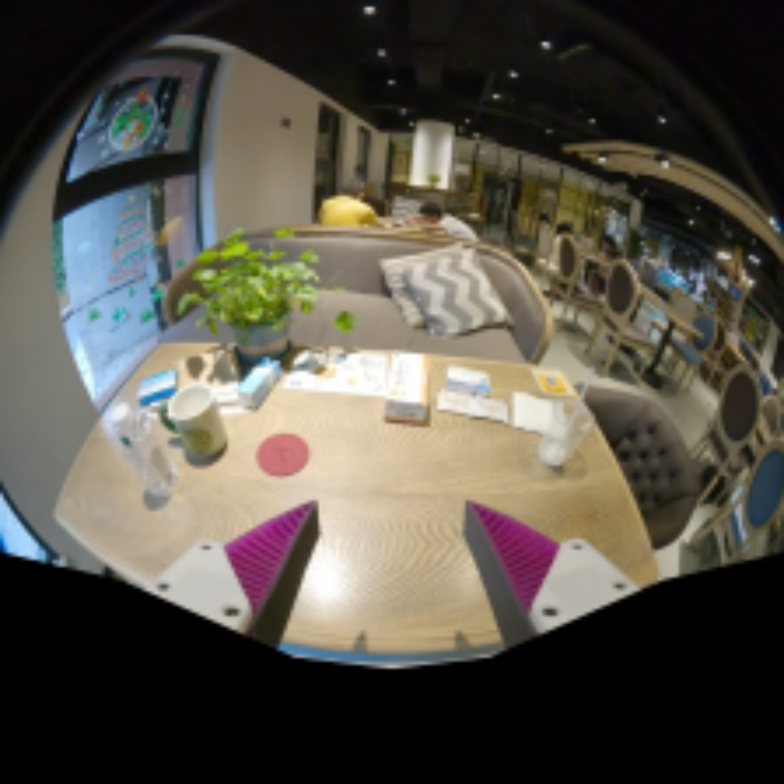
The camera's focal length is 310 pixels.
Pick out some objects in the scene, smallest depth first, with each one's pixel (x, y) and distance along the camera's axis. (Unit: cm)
clear plastic bottle: [134, 432]; 30.3 cm
white mug: [194, 418]; 38.6 cm
clear glass cup: [572, 421]; 44.1 cm
red round coaster: [285, 456]; 46.6 cm
tissue box: [159, 386]; 52.4 cm
green potted plant: [246, 288]; 52.7 cm
tissue box: [257, 383]; 54.1 cm
tissue box: [407, 379]; 57.0 cm
white paper: [530, 411]; 60.4 cm
white paper: [449, 400]; 61.0 cm
tissue box: [460, 379]; 63.3 cm
white paper: [358, 372]; 66.2 cm
yellow card: [547, 379]; 71.1 cm
gray chevron pillow: [456, 295]; 127.5 cm
gray chevron pillow: [393, 267]; 140.0 cm
gray sofa: [348, 267]; 149.7 cm

